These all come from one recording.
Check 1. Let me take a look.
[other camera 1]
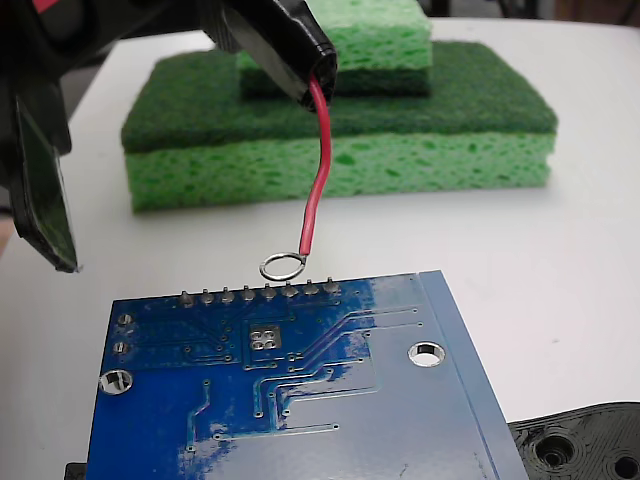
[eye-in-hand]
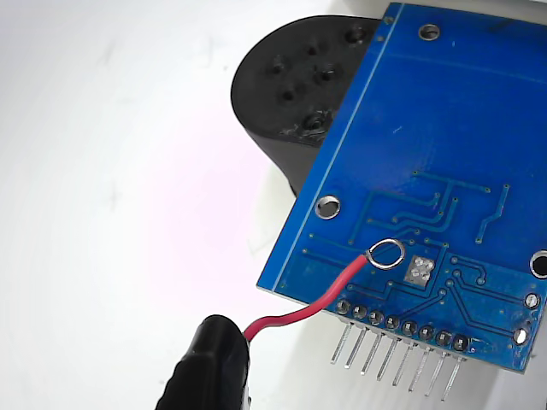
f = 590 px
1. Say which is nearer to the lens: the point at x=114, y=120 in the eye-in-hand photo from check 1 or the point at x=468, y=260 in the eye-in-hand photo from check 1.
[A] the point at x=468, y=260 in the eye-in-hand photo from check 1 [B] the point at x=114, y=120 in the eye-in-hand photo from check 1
A
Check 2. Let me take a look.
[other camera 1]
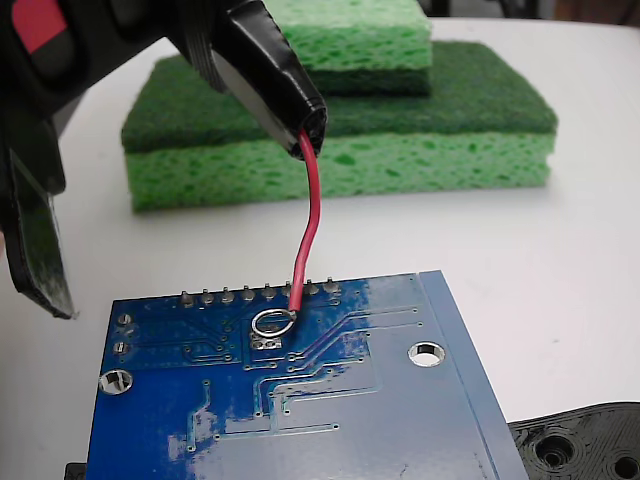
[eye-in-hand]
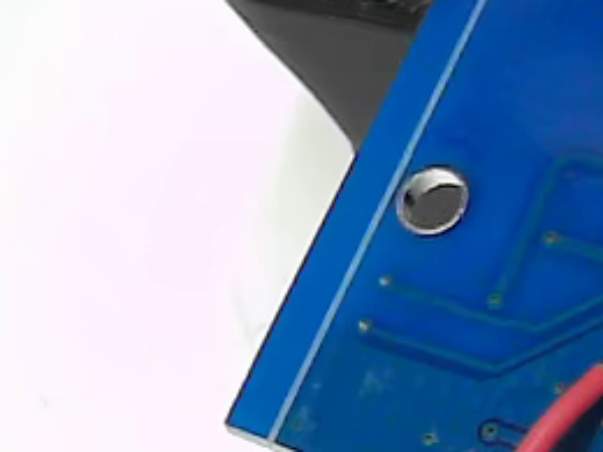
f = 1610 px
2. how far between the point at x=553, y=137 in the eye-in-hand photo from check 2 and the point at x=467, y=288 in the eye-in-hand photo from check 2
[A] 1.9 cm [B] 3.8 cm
A
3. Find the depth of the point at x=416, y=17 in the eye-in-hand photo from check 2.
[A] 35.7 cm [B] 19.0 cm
B
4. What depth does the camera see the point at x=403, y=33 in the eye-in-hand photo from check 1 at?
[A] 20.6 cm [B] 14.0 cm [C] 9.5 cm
A
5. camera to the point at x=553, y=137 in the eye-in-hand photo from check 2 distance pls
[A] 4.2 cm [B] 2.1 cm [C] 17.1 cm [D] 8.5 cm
C
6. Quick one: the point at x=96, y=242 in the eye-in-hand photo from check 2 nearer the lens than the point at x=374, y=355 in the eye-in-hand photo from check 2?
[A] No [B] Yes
A
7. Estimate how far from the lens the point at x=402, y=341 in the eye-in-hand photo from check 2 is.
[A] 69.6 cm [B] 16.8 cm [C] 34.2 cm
B
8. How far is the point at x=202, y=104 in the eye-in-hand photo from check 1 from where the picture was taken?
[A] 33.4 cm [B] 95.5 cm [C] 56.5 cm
A
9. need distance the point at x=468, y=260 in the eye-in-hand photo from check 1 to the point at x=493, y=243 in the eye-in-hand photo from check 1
0.9 cm
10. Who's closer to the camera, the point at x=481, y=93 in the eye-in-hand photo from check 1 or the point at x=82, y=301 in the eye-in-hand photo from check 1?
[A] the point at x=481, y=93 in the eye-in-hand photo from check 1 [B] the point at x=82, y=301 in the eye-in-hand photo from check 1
A
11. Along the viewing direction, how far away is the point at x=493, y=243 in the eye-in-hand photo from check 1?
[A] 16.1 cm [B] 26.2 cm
A
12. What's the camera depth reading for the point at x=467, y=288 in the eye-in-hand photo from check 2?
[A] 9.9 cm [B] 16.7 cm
B
